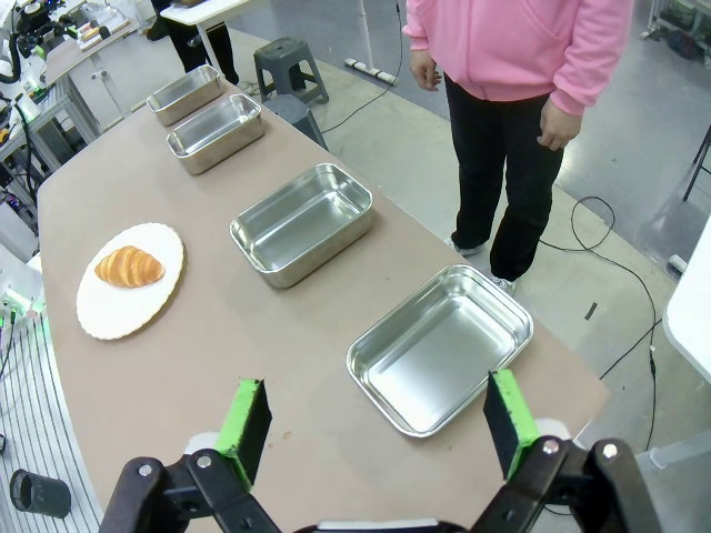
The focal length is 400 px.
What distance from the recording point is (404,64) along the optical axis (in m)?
2.50

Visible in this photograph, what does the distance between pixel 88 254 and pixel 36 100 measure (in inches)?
84.47

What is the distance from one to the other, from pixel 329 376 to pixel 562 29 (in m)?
0.70

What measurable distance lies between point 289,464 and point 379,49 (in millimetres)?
2966

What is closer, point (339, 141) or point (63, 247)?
point (63, 247)

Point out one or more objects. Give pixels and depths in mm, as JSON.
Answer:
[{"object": "end pan", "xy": [439, 350], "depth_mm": 453}, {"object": "bread", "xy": [129, 268], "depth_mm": 558}]

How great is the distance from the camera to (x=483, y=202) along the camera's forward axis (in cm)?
133.7

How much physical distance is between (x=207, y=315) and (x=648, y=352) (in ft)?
4.88

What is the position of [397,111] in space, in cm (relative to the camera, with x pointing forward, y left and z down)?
(225.1, -24.4, -97.6)

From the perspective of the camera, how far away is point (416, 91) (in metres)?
2.34

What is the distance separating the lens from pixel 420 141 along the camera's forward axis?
6.778 feet

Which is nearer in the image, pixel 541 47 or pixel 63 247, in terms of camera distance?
pixel 541 47

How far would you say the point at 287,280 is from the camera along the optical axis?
1.683 ft

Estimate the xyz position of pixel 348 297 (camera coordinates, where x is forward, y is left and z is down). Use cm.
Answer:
(51.2, 1.0, 2.9)

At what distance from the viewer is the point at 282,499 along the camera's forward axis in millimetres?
384

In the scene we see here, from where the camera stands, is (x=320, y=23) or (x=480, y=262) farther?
(x=320, y=23)

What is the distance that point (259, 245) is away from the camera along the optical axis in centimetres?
58.1

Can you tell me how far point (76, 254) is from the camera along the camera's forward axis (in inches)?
25.88
